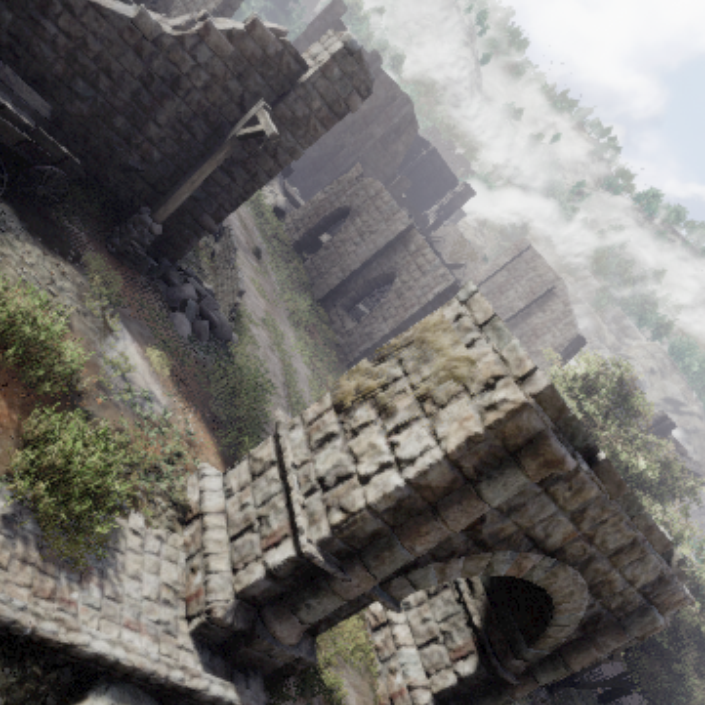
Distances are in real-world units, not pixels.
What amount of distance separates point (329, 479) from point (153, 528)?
9.77ft

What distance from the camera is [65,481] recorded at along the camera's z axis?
307 inches

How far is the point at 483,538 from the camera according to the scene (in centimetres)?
917

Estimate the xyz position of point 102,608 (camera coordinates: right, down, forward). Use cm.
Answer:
(-325, 334, 756)

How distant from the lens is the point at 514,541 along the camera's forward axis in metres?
9.41

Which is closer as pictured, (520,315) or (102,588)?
(102,588)

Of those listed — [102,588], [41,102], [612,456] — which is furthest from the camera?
[612,456]

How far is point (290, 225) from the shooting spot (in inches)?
1464

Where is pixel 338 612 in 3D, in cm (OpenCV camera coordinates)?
(-23, 414, 952)

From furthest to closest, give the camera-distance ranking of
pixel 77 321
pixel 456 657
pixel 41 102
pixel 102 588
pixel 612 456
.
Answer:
pixel 612 456 → pixel 41 102 → pixel 456 657 → pixel 77 321 → pixel 102 588

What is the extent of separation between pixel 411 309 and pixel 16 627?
73.5ft

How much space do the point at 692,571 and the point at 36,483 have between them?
23000mm

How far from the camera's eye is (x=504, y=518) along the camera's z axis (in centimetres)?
900

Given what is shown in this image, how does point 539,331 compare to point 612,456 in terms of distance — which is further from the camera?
point 539,331

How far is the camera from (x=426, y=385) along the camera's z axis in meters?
8.92

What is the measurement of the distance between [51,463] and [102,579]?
1.70 metres

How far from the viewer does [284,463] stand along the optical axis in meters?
9.75

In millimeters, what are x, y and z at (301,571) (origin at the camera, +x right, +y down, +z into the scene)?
(-743, 3187, 8711)

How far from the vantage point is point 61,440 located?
338 inches

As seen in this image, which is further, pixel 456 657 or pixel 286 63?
pixel 286 63

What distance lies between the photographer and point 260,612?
8949mm

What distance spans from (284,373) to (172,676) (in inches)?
478

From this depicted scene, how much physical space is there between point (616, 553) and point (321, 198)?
2966 centimetres
